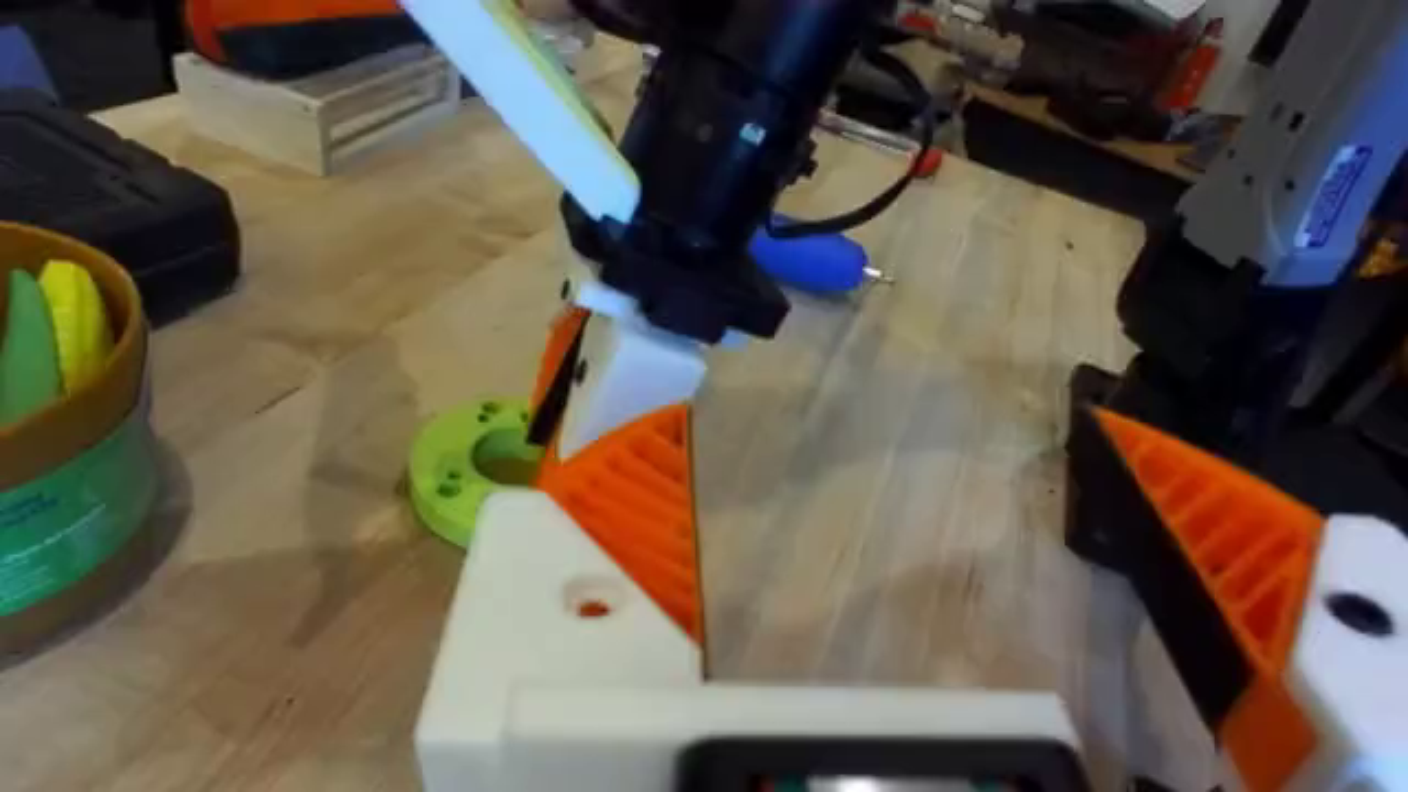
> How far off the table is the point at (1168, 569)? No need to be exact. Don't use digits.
nineteen centimetres
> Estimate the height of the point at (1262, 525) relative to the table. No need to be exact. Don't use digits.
twenty centimetres
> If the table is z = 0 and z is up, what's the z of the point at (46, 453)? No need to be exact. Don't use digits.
nine centimetres
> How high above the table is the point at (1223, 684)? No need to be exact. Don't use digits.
nineteen centimetres
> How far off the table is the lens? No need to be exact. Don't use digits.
twenty-eight centimetres
